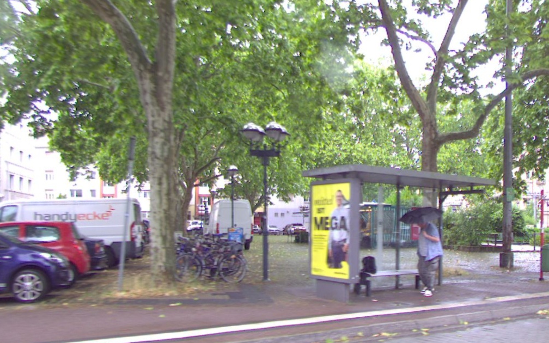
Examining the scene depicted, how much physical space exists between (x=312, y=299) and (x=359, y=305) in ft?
3.27

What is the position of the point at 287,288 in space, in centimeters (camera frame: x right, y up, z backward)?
(29, -251, -1181)

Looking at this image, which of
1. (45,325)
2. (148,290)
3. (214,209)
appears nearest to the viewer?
(45,325)

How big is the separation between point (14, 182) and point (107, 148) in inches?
1158

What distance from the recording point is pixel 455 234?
2832cm

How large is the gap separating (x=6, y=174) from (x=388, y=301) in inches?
2368

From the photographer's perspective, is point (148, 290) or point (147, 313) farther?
point (148, 290)

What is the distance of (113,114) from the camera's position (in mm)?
16338

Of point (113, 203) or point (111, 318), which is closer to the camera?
point (111, 318)

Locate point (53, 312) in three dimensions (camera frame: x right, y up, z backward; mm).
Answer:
(-3367, -2087, -8403)

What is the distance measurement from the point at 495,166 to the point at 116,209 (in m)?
19.7

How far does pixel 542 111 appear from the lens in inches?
978

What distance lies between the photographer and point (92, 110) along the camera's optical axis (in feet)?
102

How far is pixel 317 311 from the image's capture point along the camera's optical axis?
871cm

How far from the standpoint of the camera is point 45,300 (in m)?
9.78

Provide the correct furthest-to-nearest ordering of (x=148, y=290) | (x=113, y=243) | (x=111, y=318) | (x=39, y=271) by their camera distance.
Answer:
(x=113, y=243) > (x=148, y=290) > (x=39, y=271) > (x=111, y=318)

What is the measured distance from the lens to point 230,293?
10.8 meters

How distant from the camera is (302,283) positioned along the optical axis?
13.0m

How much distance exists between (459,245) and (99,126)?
21.0 m

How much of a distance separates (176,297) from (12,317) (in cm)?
292

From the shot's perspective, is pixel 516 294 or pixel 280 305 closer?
pixel 280 305

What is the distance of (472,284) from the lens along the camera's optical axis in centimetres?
1255

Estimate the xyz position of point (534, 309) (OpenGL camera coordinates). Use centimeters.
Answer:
(502, -255, -991)
